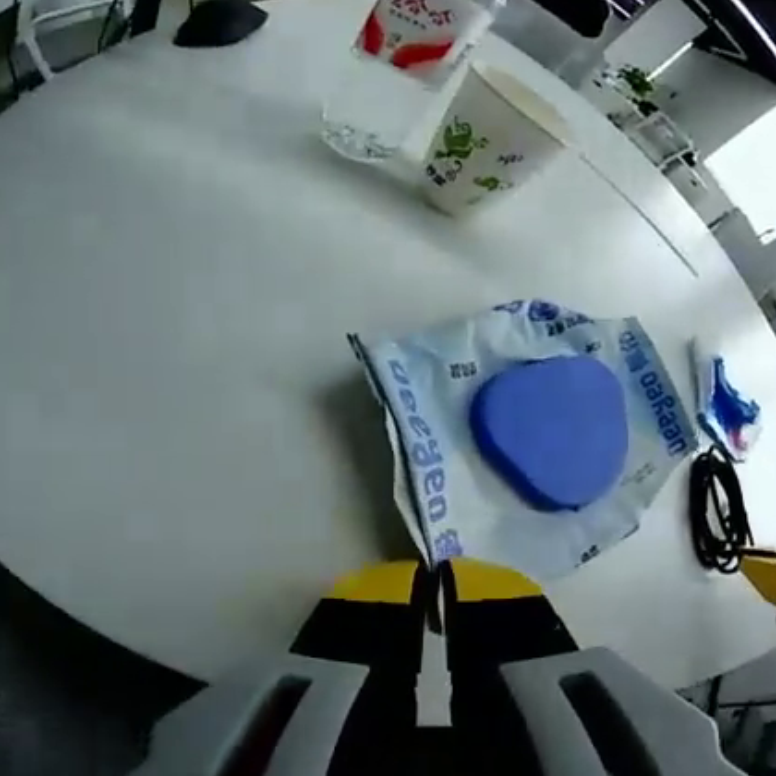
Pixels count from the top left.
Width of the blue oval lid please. 0.068 metres
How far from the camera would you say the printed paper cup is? 0.163 metres
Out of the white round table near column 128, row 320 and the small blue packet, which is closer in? the white round table
